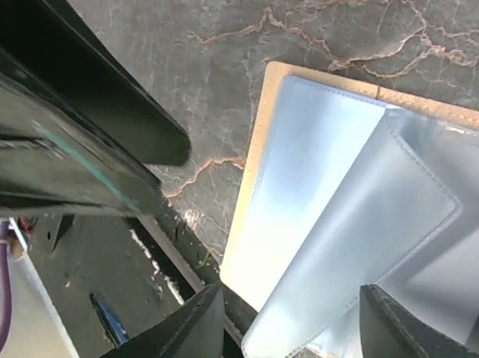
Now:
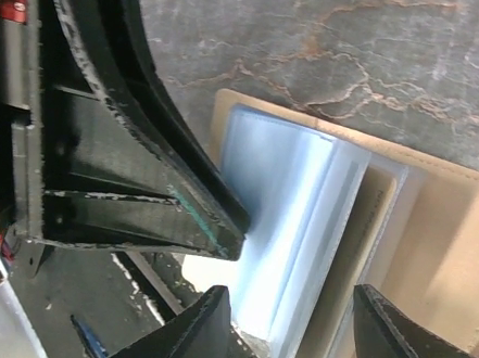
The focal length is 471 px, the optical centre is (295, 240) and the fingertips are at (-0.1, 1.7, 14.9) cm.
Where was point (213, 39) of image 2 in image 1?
out of view
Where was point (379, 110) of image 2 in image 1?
[441, 66]
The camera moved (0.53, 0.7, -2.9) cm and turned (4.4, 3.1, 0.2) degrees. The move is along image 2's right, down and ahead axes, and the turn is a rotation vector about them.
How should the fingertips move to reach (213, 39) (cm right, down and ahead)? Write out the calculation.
In image 1: out of view, so can't triangulate
Depth ≈ 25.3 cm
Right of the camera = (x - centre x) × depth / focal length = (213 - 295) × 25.3 / 471 = -4.4 cm
Down from the camera = (y - centre y) × depth / focal length = (39 - 240) × 25.3 / 471 = -10.8 cm
Offset = (right, down, depth) - fingertips = (-4.4, -10.8, 25.3) - (-0.1, 1.7, 14.9) = (-4.3, -12.5, 10.4) cm
Between the fingers? no
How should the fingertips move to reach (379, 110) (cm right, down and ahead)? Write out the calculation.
In image 1: (441, 66)
Lens distortion: small
Without the rotation = (441, 66) rotated by (-4.4, -3.1, -0.2) degrees = (410, 108)
Parallax in x = 410 - 379 = 31 px
Pixels from centre = 410 - 295 = 115 px
Depth = (focal length × move right - pixels from centre × move ahead) / parallax = (471 × 0.53 - 115 × (-2.9)) / 31 = (249.63 - (-333.5)) / 31 = 583.13 / 31 = 18.8 cm
Right of the camera = (x - centre x) × depth / focal length = (379 - 295) × 18.8 / 471 = 3.4 cm
Down from the camera = (y - centre y) × depth / focal length = (110 - 240) × 18.8 / 471 = -5.2 cm
Offset = (right, down, depth) - fingertips = (3.4, -5.2, 18.8) - (-0.1, 1.7, 14.9) = (3.5, -6.9, 3.9) cm
Between the fingers? no
